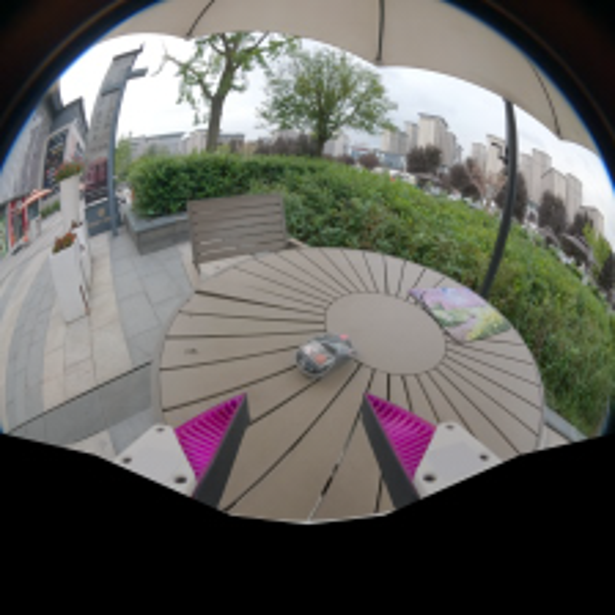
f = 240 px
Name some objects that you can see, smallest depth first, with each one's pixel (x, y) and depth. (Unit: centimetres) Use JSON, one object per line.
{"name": "clear plastic package", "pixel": [319, 355], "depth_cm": 33.9}
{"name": "colorful placemat", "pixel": [468, 317], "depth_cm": 50.0}
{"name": "brown slatted chair", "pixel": [242, 223], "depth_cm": 109.0}

